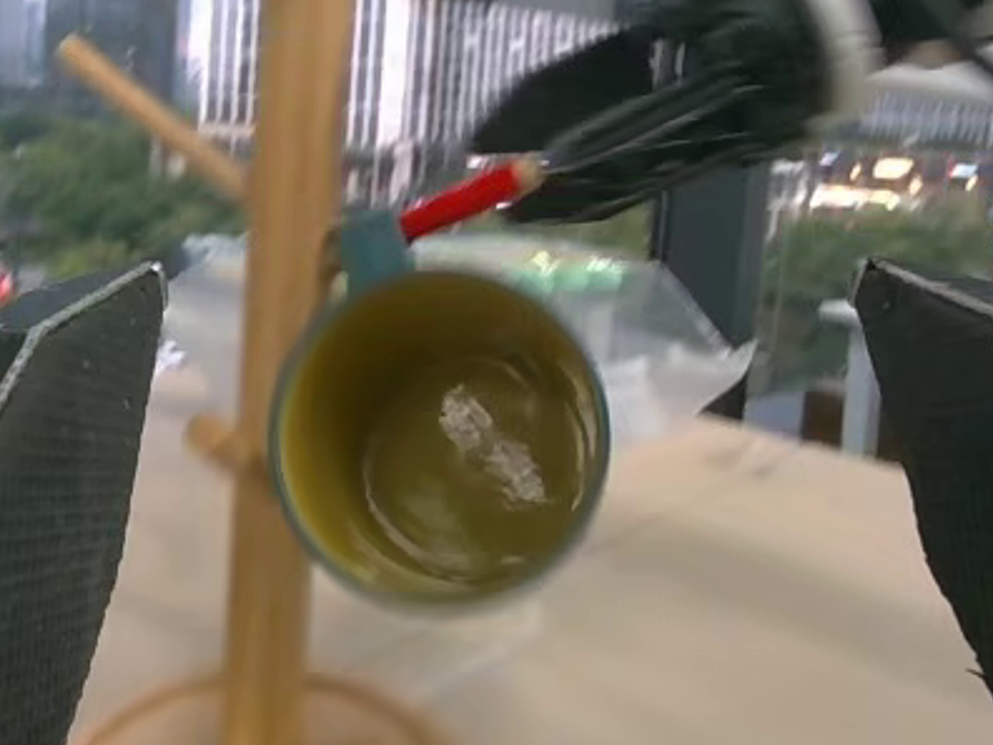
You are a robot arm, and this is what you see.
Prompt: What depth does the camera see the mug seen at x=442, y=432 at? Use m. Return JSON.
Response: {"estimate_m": 0.27}

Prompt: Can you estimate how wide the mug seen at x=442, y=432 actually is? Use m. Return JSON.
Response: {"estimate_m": 0.08}

